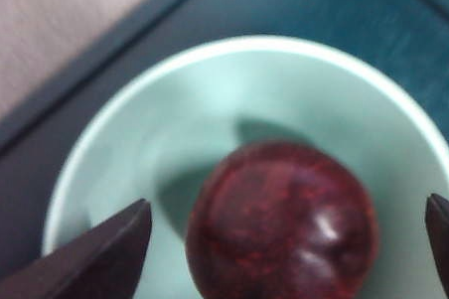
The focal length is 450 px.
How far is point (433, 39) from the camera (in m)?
0.219
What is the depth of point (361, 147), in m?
0.175
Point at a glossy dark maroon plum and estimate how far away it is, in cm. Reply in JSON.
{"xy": [281, 236], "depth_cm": 13.0}
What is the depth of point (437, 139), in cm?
14.7
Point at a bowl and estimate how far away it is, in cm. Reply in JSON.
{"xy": [220, 95], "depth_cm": 17.4}
